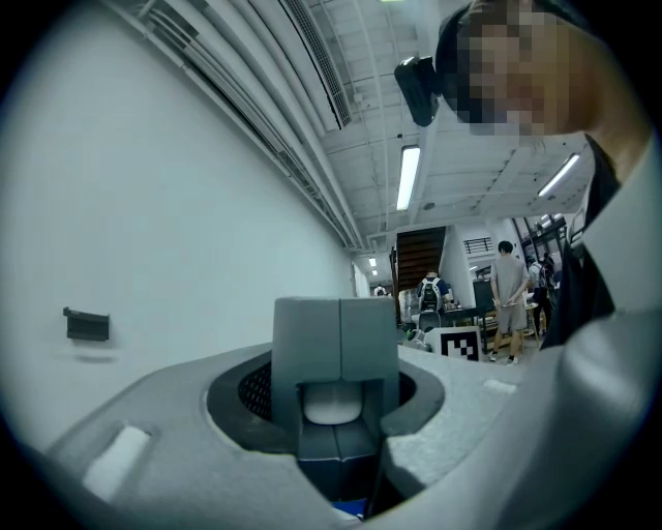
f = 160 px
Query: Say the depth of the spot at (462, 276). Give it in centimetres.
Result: Approx. 273.1 cm.
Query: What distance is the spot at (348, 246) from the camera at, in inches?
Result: Approx. 150.0 in.
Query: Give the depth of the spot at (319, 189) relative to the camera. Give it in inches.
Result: Approx. 76.6 in.
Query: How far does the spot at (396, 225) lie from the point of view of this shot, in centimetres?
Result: Approx. 334.2 cm.
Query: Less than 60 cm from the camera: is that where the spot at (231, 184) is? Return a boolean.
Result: False
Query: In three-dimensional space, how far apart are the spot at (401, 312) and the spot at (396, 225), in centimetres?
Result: Approx. 225.3 cm.
